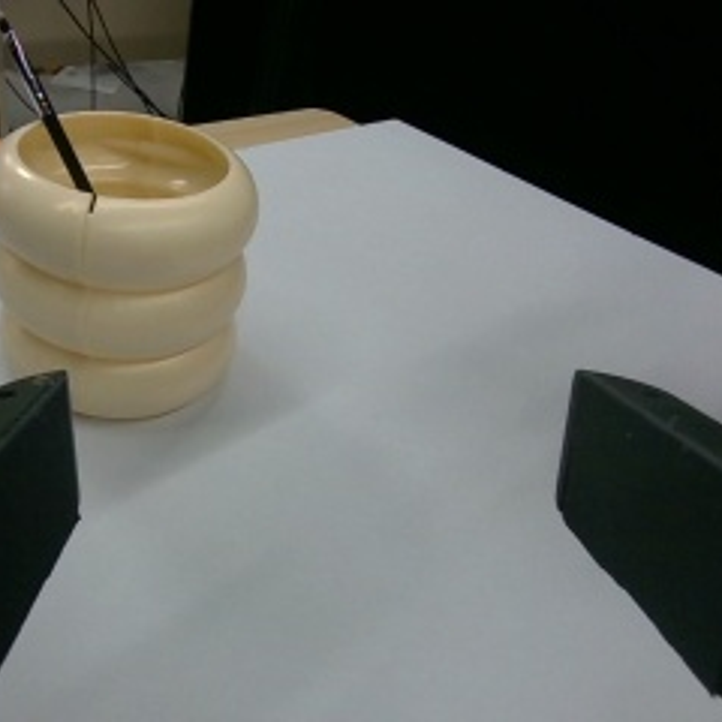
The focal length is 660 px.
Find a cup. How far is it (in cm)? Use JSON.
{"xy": [118, 263], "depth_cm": 21.7}
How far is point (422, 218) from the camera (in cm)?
47.9
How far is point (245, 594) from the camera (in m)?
0.222
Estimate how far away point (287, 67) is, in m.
1.402
